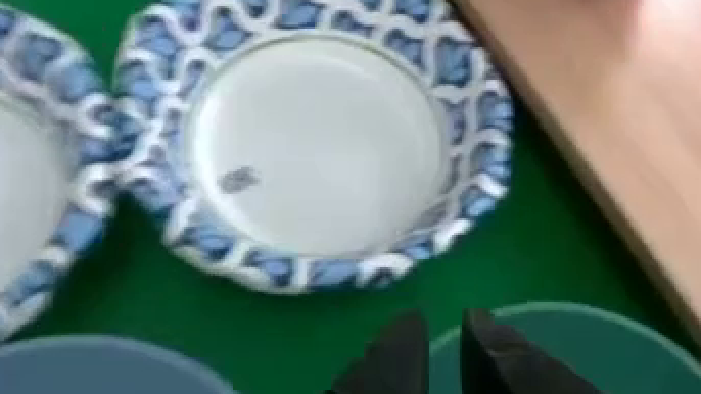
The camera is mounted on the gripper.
Input: Does this frame include the green bowl? True or false?
Output: True
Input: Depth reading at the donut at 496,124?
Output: Not in view
